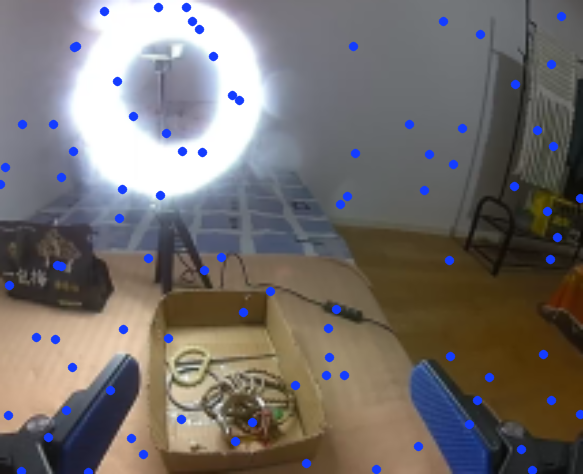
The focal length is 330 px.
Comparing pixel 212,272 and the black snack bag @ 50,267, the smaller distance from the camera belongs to the black snack bag @ 50,267.
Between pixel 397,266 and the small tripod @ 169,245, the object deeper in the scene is pixel 397,266.
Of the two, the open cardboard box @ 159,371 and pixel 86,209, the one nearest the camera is the open cardboard box @ 159,371.
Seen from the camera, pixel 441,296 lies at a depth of 52.3 in.
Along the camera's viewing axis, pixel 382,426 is 13.7 in out.
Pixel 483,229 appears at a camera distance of 81.7 in.
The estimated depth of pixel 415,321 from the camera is 45.3 in.
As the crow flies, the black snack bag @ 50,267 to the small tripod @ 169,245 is 8.8 in.
